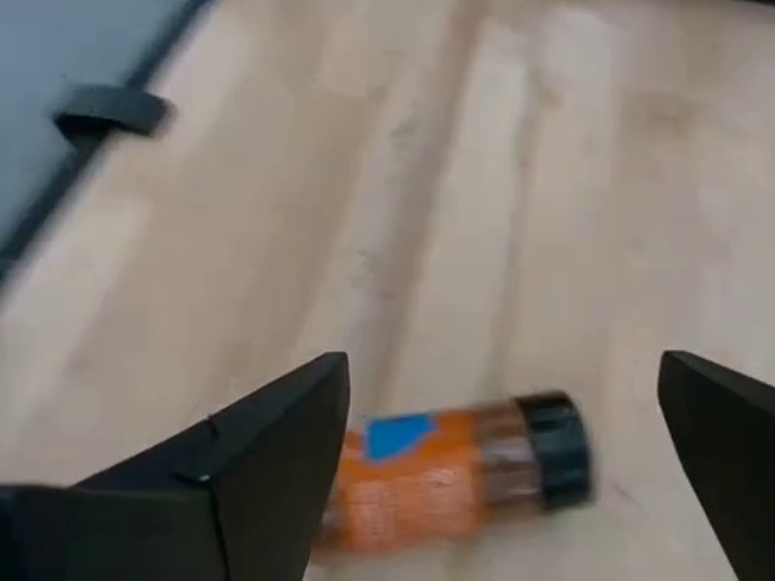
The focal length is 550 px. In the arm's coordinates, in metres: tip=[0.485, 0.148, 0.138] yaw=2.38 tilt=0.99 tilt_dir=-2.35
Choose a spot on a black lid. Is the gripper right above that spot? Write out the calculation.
Black lid: at (554, 422)
Spot straight below the gripper: (476, 484)
Error right in the picture ≈ 0.027 m
Error up in the picture ≈ 0.022 m
Picture right, in the arm's axes = (cos(yaw), sin(yaw)) = (cos(2.38), sin(2.38)) = (-0.724, 0.690)
Picture up, in the arm's axes = (-sin(yaw), cos(yaw)) = (-0.690, -0.724)
Move = error right × picture right + error up × picture up = 0.027 × (-0.724, 0.690) + 0.022 × (-0.690, -0.724) = (-0.035, 0.003) m
Goal = tip + move = (0.485, 0.148) + (-0.035, 0.003) = (0.450, 0.151) m
Distance to move = √((-0.035)² + 0.003²) = 0.035 m
Lined up (within 0.02 m)? 0.035 ≥ 0.02, so no
